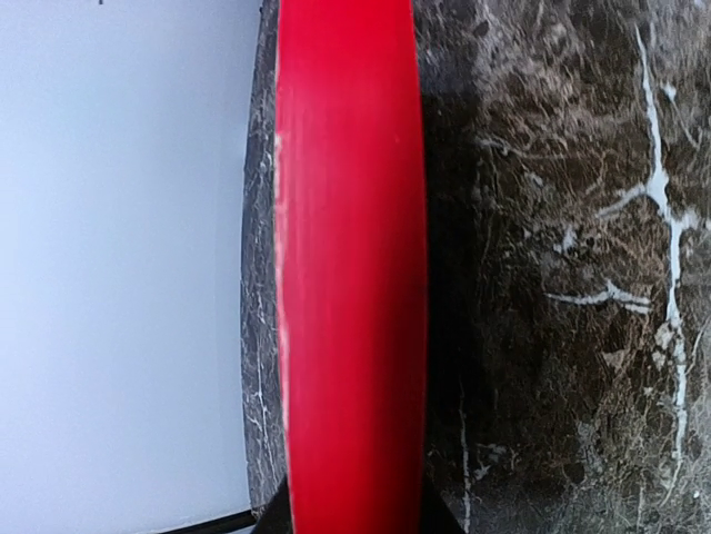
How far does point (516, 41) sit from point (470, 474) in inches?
13.33

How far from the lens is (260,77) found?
0.575m

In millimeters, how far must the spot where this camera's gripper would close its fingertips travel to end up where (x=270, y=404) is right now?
528

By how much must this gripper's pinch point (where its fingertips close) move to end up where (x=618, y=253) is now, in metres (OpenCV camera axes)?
(0.157, -0.063, 0.092)

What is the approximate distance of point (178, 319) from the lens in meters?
0.621

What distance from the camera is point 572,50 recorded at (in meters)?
0.191

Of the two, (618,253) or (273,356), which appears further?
(273,356)

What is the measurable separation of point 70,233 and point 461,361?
581 millimetres

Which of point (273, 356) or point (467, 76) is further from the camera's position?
point (273, 356)

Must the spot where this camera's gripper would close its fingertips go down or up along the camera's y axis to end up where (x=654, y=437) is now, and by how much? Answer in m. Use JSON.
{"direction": "down", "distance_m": 0.046}

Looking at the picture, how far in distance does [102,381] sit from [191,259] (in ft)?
0.888

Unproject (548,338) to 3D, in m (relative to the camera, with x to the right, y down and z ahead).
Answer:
(0.133, 0.046, 0.224)

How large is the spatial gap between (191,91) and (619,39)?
0.621m

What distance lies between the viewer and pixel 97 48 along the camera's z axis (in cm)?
46.1

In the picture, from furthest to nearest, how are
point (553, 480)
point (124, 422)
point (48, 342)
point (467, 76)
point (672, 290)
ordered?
1. point (124, 422)
2. point (48, 342)
3. point (467, 76)
4. point (553, 480)
5. point (672, 290)

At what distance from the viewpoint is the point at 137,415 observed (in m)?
0.591

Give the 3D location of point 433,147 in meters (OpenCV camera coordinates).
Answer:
(0.072, -0.099, 0.297)

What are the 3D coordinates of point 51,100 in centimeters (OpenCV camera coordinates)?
(-46.5, -26.4, 43.6)

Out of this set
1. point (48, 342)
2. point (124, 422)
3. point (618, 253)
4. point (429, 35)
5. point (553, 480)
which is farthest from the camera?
point (124, 422)

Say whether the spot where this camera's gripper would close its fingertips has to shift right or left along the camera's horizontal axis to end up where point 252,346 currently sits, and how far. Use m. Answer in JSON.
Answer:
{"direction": "left", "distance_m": 0.159}

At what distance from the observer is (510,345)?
0.248 metres

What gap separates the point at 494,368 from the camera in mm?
258

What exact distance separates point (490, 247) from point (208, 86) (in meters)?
0.567

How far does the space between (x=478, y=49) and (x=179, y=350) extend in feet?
2.087

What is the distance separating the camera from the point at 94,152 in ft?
1.635

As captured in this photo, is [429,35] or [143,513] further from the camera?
[143,513]

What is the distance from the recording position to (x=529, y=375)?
0.770 ft
